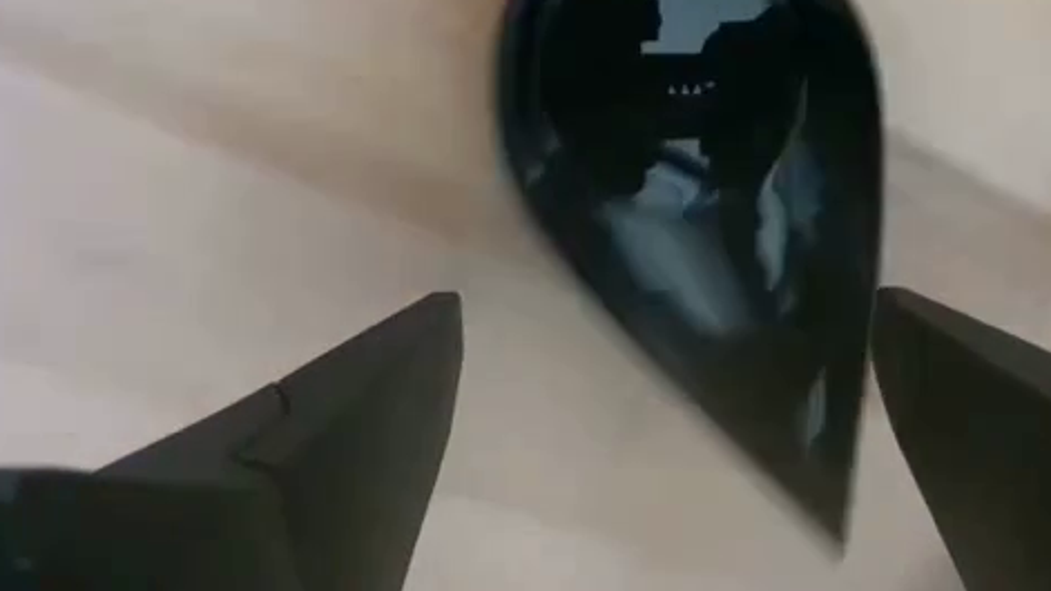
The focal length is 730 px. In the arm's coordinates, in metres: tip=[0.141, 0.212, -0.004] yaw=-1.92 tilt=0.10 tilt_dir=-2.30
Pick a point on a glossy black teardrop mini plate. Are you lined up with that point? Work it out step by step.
Glossy black teardrop mini plate: at (704, 172)
Spot straight below the gripper: (667, 295)
Error right in the picture ≈ 0.005 m
Error up in the picture ≈ 0.020 m
Picture right, in the arm's axes = (cos(yaw), sin(yaw)) = (cos(-1.92), sin(-1.92)) = (-0.342, -0.940)
Picture up, in the arm's axes = (-sin(yaw), cos(yaw)) = (0.940, -0.342)
Move = error right × picture right + error up × picture up = 0.005 × (-0.342, -0.940) + 0.020 × (0.940, -0.342) = (0.017, -0.012) m
Target = tip + move = (0.141, 0.212) + (0.017, -0.012) = (0.158, 0.200) m
Length of the move = √(0.017² + (-0.012)²) = 0.021 m
Lined up (within 0.02 m)? 0.021 ≥ 0.02, so no
